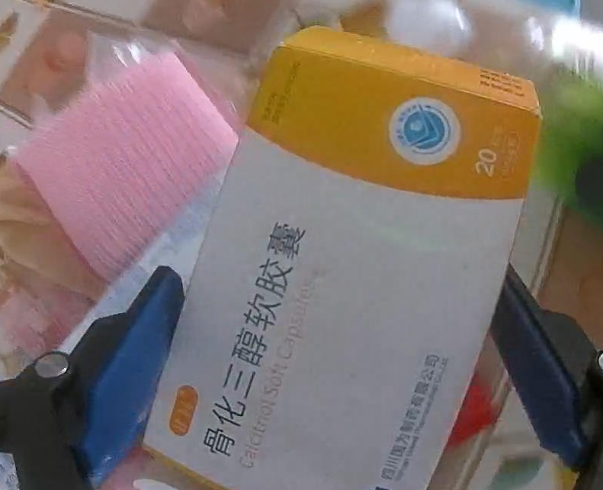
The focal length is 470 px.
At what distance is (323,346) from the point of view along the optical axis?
0.104 metres

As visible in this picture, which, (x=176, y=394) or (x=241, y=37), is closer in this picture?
(x=176, y=394)

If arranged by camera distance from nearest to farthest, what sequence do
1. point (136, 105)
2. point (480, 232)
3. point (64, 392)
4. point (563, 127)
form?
point (64, 392) → point (480, 232) → point (563, 127) → point (136, 105)

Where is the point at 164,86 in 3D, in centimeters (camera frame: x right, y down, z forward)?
(-7.0, -7.7, 22.0)

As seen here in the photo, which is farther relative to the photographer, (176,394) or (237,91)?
(237,91)

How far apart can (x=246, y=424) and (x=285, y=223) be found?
4.9 centimetres

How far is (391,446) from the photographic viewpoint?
99 millimetres

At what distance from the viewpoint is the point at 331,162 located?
4.17 inches

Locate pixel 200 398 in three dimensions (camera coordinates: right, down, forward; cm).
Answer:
(-2.4, 3.8, 10.8)

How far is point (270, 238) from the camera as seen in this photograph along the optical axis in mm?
108

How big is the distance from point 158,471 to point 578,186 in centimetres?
18.4

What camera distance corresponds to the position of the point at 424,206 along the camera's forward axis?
10.2 cm

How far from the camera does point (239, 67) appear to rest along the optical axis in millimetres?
276

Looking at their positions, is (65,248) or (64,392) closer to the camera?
(64,392)

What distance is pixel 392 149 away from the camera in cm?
10.3

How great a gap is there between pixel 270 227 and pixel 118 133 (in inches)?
5.27

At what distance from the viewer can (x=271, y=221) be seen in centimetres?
10.8

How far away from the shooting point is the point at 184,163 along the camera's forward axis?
0.708 ft

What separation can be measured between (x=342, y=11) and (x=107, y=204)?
7.48 inches

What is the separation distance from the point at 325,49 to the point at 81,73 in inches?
10.29

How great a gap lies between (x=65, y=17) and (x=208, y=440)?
0.350 metres

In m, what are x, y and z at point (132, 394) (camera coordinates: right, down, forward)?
(-0.034, 0.032, 0.088)

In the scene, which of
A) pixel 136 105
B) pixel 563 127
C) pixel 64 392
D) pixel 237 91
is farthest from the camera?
pixel 237 91
